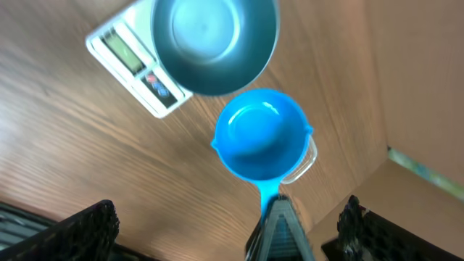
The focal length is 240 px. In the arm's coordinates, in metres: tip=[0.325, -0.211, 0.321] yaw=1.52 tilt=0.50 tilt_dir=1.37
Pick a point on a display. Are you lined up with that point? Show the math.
Display: at (112, 39)
Where the gripper would land: (129, 56)
Gap right in the image ≈ -0.018 m
Gap up in the image ≈ 0.025 m
Image right, in the arm's axes = (cos(yaw), sin(yaw)) = (cos(1.52), sin(1.52)) = (0.051, 0.999)
Image up, in the arm's axes = (-sin(yaw), cos(yaw)) = (-0.999, 0.051)
Move = gap right * image right + gap up * image up = -0.018 * (0.051, 0.999) + 0.025 * (-0.999, 0.051) = (-0.026, -0.017) m
Target = tip + move = (0.325, -0.211) + (-0.026, -0.017) = (0.299, -0.228) m
Length of the move = sqrt((-0.026)^2 + (-0.017)^2) = 0.031 m
Lined up (within 0.02 m)? 0.031 >= 0.02, so no
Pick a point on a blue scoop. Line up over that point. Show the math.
Blue scoop: at (259, 143)
Where the gripper would land: (129, 56)
Gap right in the image ≈ 0.087 m
Gap up in the image ≈ -0.053 m
Image right, in the arm's axes = (cos(yaw), sin(yaw)) = (cos(1.52), sin(1.52)) = (0.051, 0.999)
Image up, in the arm's axes = (-sin(yaw), cos(yaw)) = (-0.999, 0.051)
Move = gap right * image right + gap up * image up = 0.087 * (0.051, 0.999) + (-0.053) * (-0.999, 0.051) = (0.057, 0.084) m
Target = tip + move = (0.325, -0.211) + (0.057, 0.084) = (0.382, -0.127) m
Length of the move = sqrt(0.057^2 + 0.084^2) = 0.102 m
Lined up before the move (within 0.02 m)? 0.102 >= 0.02, so no
